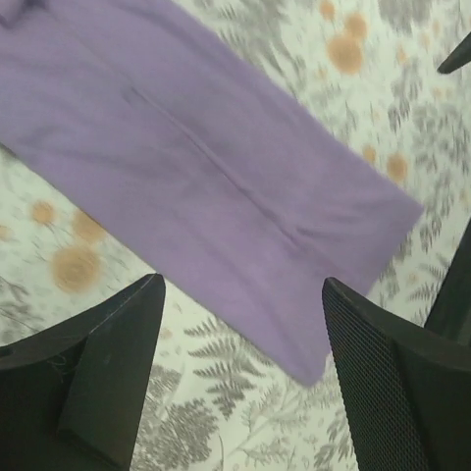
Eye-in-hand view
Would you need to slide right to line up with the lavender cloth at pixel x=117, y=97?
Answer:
nope
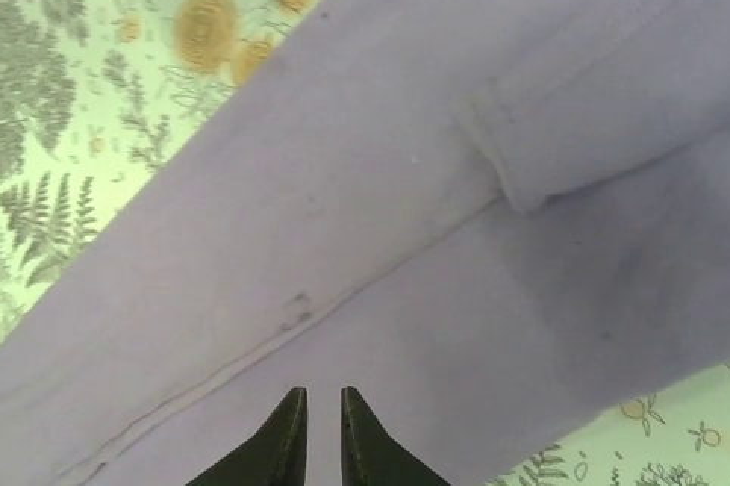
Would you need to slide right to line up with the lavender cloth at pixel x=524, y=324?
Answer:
yep
